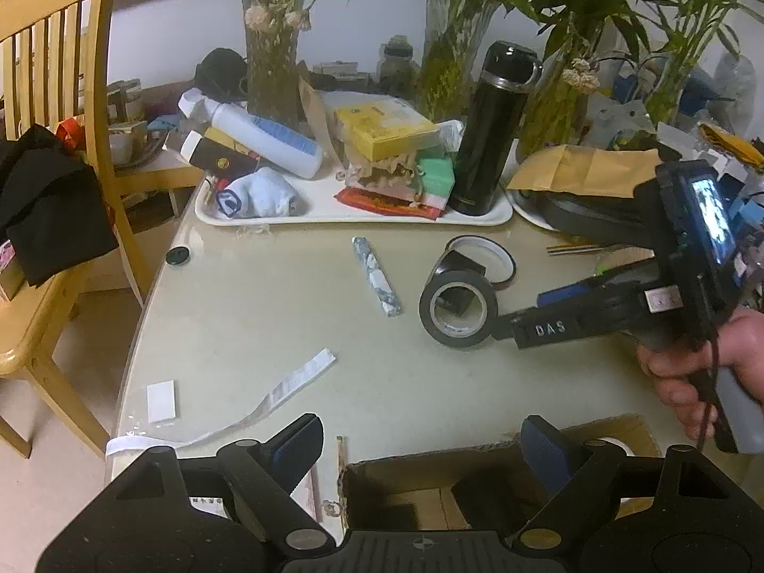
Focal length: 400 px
1. To bring the black tape roll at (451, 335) to the white tray at (318, 206), should the robot move it toward the left or the right side of the image?
left
2. Is the white tray at (318, 206) down or up from the black tape roll as it appears in the image?
up
3. Is the black tape roll too wide to go between the gripper's fingers at their full opening of 100 millimetres? Reply YES or NO.
NO
